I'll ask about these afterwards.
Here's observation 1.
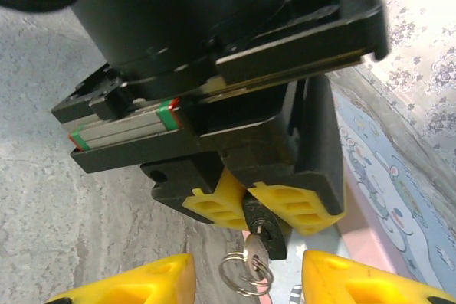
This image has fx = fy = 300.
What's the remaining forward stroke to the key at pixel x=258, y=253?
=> 1.2 centimeters
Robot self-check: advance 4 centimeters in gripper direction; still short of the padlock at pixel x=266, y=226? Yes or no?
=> no
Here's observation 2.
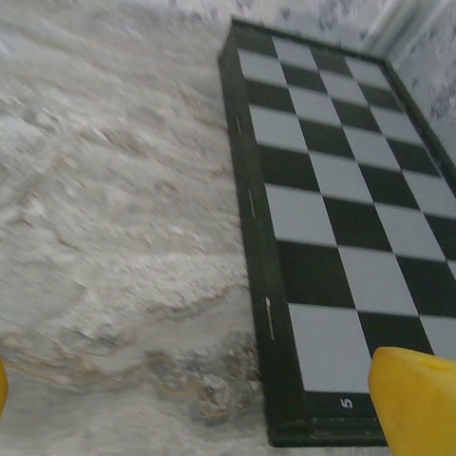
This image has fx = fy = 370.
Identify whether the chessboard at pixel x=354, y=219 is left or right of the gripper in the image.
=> right
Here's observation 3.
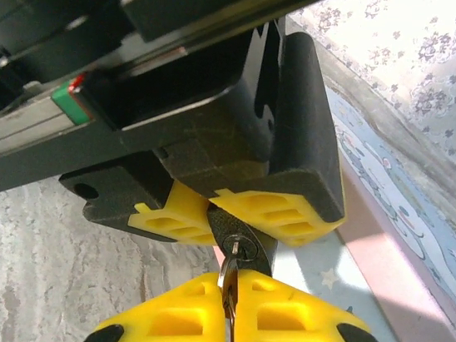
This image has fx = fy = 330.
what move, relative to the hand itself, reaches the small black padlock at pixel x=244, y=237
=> 0.4 centimeters right, then 1.4 centimeters up, then 0.6 centimeters forward
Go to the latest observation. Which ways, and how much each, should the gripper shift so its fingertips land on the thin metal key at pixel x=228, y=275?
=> 0.1 centimeters left, then 0.9 centimeters up, then 0.4 centimeters back
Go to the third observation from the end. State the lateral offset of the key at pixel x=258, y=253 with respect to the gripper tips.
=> 0.3 centimeters right
